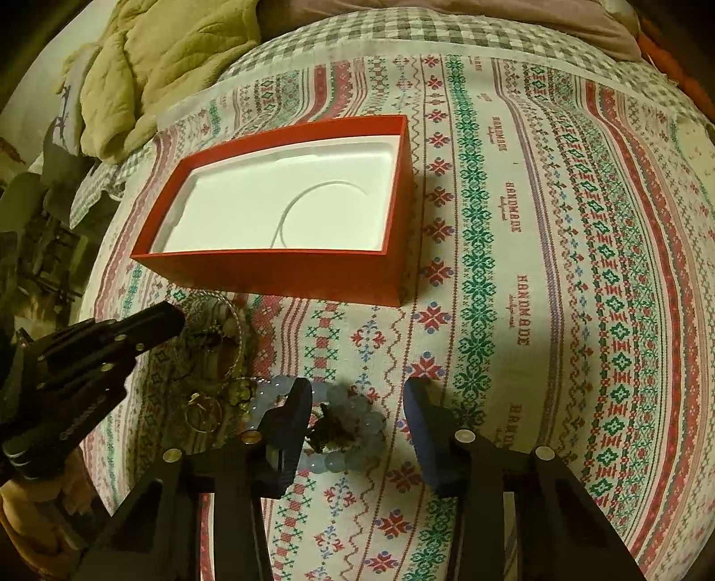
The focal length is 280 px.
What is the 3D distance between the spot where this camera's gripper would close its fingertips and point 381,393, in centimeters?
1.3

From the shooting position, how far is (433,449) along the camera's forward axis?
0.242 feet

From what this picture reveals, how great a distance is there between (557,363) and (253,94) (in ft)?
1.292

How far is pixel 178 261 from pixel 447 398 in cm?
16.4

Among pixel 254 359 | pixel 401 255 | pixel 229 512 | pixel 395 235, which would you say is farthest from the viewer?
pixel 254 359

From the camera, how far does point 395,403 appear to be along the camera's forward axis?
13.3 cm

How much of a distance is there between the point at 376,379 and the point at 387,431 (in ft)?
0.092

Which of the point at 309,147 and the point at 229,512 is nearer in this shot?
the point at 229,512

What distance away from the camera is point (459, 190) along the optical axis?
6.27 inches

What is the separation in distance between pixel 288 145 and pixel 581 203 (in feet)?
0.653

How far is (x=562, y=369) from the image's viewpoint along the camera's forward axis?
110mm

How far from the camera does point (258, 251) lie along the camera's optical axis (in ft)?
0.354

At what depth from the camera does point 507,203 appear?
14.7 cm

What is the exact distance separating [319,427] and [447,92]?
30.8cm

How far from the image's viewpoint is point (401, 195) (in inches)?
4.59

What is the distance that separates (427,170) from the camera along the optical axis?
0.558 ft

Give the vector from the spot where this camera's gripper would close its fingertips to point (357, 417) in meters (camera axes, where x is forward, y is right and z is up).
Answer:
(0.006, -0.002, -0.017)

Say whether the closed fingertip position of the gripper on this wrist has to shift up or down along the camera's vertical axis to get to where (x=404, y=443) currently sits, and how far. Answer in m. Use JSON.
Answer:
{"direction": "down", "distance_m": 0.028}

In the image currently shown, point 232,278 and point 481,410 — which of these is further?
point 232,278

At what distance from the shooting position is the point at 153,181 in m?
0.305

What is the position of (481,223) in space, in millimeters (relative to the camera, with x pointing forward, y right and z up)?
(149, 74, 55)

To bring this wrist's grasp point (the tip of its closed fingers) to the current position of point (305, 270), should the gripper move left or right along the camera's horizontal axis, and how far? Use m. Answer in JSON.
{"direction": "left", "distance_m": 0.025}

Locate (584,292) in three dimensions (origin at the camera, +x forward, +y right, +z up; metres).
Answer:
(0.117, 0.128, 0.013)

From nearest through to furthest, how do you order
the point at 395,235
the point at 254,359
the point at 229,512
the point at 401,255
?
the point at 229,512, the point at 395,235, the point at 401,255, the point at 254,359

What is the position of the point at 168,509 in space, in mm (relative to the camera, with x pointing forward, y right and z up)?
(43, -47, -48)

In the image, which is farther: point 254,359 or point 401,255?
point 254,359

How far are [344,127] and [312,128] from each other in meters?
0.020
